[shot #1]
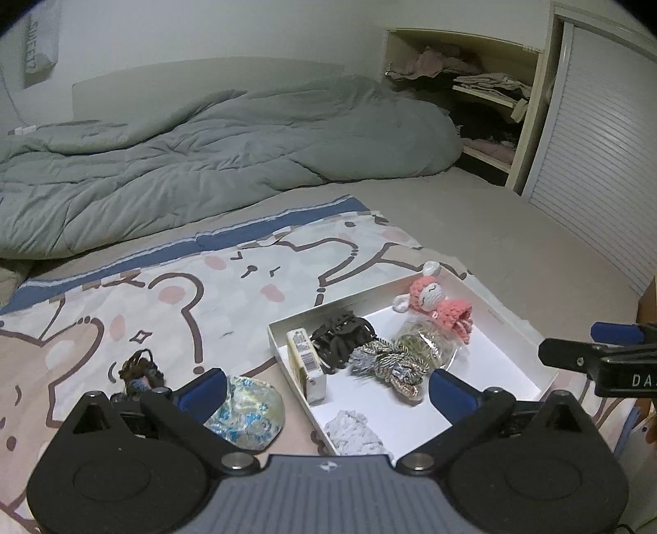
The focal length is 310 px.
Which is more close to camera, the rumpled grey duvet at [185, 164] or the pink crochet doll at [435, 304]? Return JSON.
{"result": "pink crochet doll"}
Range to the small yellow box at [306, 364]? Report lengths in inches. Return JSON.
{"result_in": 12.9}
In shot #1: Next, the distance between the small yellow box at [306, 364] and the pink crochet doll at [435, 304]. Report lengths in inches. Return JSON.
{"result_in": 8.8}
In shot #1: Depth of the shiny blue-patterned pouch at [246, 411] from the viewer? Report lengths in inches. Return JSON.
{"result_in": 11.9}
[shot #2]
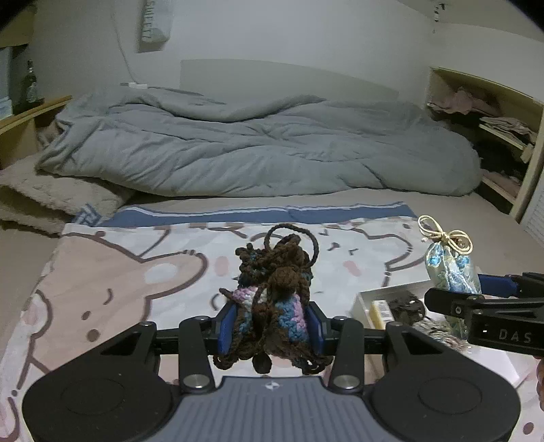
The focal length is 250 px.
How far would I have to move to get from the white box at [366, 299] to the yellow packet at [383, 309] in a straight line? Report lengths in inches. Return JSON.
{"result_in": 1.8}
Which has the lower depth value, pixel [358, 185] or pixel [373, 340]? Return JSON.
{"result": "pixel [373, 340]"}
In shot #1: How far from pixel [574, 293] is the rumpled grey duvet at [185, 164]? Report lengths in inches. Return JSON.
{"result_in": 40.3}
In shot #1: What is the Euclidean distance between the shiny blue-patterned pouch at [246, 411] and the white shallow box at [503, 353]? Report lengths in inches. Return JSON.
{"result_in": 14.9}
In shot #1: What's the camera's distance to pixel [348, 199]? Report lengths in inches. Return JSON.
{"result_in": 29.8}
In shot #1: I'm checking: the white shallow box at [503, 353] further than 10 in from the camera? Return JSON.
{"result": true}
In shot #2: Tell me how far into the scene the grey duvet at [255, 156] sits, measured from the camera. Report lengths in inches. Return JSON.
{"result_in": 27.8}
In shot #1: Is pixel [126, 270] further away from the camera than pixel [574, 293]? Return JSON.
{"result": false}
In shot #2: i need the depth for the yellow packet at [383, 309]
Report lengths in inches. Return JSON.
{"result_in": 13.7}
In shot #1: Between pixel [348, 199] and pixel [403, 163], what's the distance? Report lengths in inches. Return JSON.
{"result_in": 13.3}
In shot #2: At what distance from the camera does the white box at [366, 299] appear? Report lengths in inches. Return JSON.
{"result_in": 15.4}
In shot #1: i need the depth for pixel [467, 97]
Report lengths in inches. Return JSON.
{"result_in": 43.5}
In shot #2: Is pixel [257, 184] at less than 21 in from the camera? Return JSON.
{"result": false}
